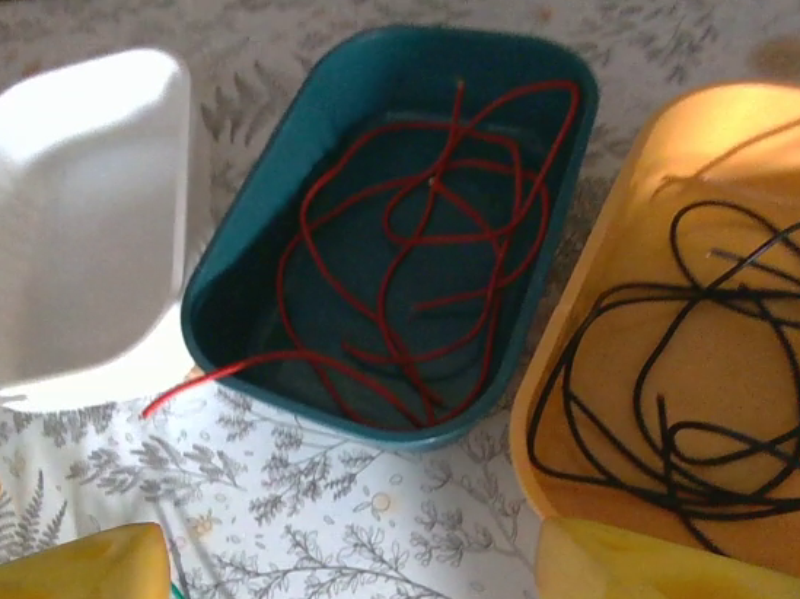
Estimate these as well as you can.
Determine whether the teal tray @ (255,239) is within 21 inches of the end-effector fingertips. Yes
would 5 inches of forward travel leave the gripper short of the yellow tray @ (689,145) Yes
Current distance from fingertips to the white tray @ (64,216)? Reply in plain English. About 15.9 inches.
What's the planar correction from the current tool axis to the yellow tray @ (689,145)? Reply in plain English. Shift 7.2 inches right and 1.4 inches up.
